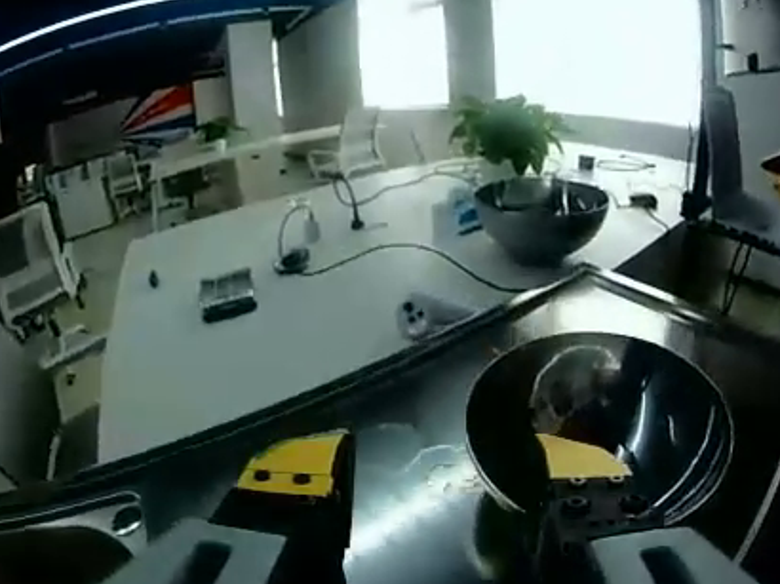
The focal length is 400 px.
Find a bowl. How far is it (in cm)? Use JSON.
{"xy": [541, 219], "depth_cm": 66.9}
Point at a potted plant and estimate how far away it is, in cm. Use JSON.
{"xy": [510, 134], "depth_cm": 113.4}
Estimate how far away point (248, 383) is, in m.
0.485
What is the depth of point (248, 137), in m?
4.134
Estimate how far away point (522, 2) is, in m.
2.750
